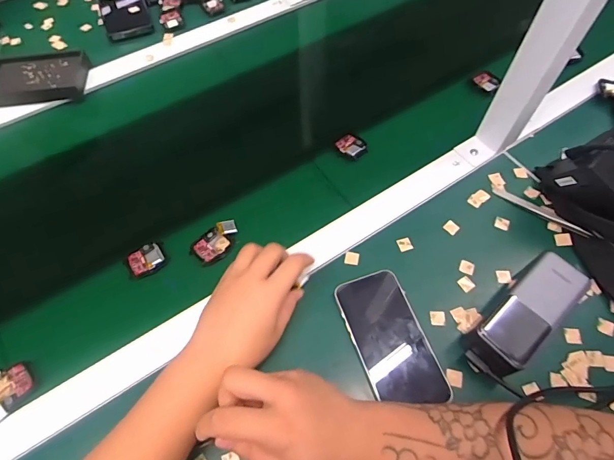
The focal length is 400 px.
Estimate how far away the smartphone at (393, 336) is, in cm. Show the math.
Opposite edges: (358, 278), (418, 403)
Real span parallel to the image plane ≈ 14.3 cm
Span in pixels = √((418 - 358)² + (403 - 278)²) = 139 px
Depth = focal length · real span / span in pixels = 400 · 14.3 / 139 = 41.2 cm
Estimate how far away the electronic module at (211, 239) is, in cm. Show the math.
Opposite edges: (195, 256), (235, 221)
Real span parallel to the image plane ≈ 6.2 cm
Span in pixels = √((235 - 195)² + (256 - 221)²) = 53 px
Depth = focal length · real span / span in pixels = 400 · 6.2 / 53 = 46.8 cm
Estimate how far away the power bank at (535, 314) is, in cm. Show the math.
Opposite edges: (567, 262), (479, 368)
Real span parallel to the image plane ≈ 14.1 cm
Span in pixels = √((567 - 479)² + (368 - 262)²) = 138 px
Depth = focal length · real span / span in pixels = 400 · 14.1 / 138 = 40.9 cm
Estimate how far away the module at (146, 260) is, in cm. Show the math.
Opposite edges: (129, 270), (162, 250)
Real span parallel to the image plane ≈ 4.5 cm
Span in pixels = √((162 - 129)² + (270 - 250)²) = 39 px
Depth = focal length · real span / span in pixels = 400 · 4.5 / 39 = 46.2 cm
